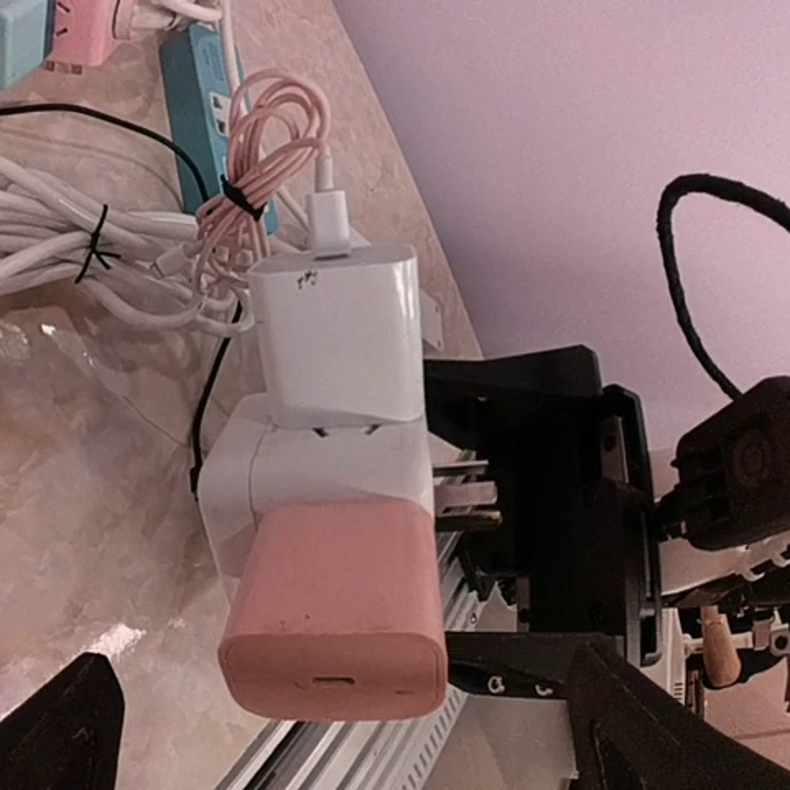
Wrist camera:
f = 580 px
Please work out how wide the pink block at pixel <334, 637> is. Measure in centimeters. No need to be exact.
roughly 4 cm

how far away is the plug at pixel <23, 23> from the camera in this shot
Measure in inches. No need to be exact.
roughly 7 in

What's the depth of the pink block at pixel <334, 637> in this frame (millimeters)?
roughly 95 mm

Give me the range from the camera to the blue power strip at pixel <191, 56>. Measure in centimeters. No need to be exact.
roughly 33 cm

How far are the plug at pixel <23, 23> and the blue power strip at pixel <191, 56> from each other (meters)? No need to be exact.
roughly 0.16 m

